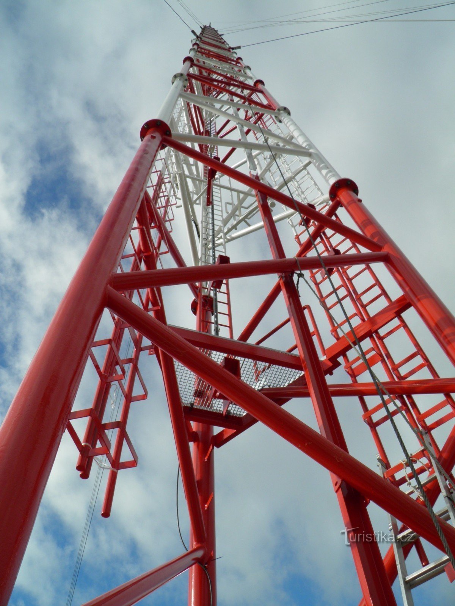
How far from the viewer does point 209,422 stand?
538cm

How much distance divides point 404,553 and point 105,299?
3799mm

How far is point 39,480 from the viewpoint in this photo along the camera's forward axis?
6.84 feet

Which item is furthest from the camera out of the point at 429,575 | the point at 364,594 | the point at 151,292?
the point at 151,292

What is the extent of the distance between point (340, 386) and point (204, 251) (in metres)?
4.40

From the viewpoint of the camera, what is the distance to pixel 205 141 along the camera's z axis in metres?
7.05

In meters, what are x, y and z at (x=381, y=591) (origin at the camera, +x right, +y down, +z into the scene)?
(0.94, 1.76, 2.70)

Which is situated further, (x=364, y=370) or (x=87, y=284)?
(x=364, y=370)

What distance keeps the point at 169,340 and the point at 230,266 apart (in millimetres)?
1345

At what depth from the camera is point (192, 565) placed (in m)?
4.27

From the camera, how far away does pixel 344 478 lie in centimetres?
289

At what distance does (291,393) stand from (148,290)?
2.14 meters

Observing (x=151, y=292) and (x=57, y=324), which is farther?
(x=151, y=292)

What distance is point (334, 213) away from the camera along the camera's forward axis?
680 cm

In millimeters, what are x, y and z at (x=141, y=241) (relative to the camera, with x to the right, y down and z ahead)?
(-1133, -822, 5863)

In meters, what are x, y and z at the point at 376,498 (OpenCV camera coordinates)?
(0.96, 1.26, 2.84)

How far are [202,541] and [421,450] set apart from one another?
260 centimetres

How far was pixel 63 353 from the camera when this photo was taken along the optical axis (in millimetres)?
2652

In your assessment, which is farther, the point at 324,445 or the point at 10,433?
the point at 324,445

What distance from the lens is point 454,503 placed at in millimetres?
3104

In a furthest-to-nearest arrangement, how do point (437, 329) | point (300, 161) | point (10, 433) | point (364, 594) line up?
1. point (300, 161)
2. point (437, 329)
3. point (364, 594)
4. point (10, 433)

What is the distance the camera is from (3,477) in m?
2.00

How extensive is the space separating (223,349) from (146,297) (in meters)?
1.69
